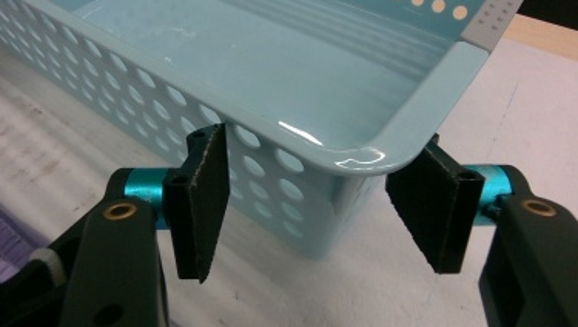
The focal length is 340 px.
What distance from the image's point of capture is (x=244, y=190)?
130 mm

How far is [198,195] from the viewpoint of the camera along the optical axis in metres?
0.075

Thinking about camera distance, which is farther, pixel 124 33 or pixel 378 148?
pixel 124 33

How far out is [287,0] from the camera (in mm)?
270

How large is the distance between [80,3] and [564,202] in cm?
34.8

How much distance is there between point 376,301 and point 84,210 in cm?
14.1

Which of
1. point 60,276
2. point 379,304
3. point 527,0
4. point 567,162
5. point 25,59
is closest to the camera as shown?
point 60,276

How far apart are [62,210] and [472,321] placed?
18.8 centimetres

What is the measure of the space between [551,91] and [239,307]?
8.98 inches

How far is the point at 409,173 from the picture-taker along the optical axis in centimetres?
9.5

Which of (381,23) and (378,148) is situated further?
(381,23)

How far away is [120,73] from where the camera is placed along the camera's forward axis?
5.18 inches

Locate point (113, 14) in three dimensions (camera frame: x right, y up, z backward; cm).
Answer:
(-13.8, 11.7, -25.9)

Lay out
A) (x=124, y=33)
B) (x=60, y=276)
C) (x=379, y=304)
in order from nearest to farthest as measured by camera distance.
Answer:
(x=60, y=276) < (x=379, y=304) < (x=124, y=33)

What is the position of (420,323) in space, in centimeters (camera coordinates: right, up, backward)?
(5.1, -6.3, -13.1)

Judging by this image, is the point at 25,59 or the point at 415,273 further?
the point at 25,59

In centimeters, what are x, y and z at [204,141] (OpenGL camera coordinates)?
(-2.2, 0.6, -8.7)

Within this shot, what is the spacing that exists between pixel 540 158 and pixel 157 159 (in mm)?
206

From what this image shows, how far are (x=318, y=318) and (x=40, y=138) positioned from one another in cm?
17.8

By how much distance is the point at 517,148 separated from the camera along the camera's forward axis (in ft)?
0.613

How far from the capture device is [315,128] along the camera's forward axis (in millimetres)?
191

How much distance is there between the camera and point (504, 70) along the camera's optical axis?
227mm

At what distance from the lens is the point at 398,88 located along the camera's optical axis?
0.690 ft
